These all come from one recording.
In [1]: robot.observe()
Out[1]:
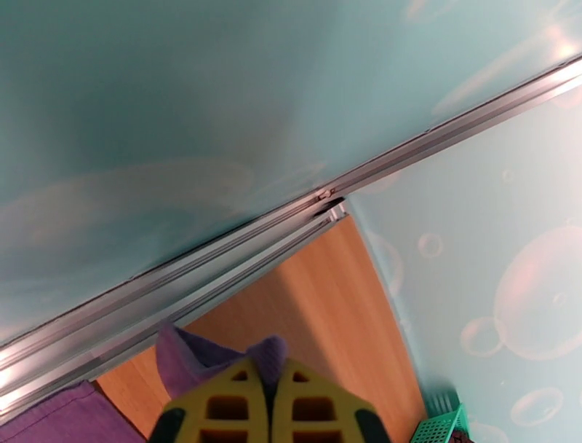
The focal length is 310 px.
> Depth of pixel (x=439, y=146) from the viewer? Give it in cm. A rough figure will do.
41 cm
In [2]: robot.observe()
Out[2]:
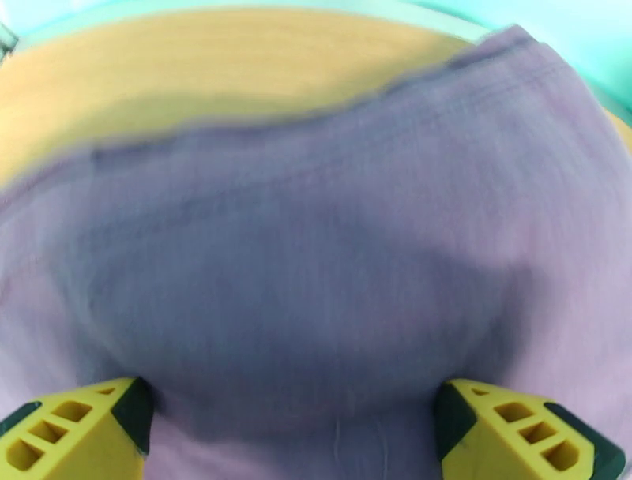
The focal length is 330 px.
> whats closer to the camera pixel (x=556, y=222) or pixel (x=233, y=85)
pixel (x=556, y=222)
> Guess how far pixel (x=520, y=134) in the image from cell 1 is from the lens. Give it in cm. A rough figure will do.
32 cm
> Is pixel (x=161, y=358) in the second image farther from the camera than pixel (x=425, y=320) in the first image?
no
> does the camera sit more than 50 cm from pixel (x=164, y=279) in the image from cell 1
no
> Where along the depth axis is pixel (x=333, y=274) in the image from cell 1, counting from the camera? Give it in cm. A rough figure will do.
45 cm
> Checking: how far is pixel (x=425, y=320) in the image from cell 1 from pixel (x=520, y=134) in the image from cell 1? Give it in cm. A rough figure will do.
40 cm
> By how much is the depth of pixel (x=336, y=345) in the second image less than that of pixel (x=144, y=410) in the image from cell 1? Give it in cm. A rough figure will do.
15 cm
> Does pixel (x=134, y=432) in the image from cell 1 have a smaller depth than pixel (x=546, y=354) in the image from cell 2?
no
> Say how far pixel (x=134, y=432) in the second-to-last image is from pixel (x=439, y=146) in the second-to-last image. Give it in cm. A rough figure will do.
54 cm
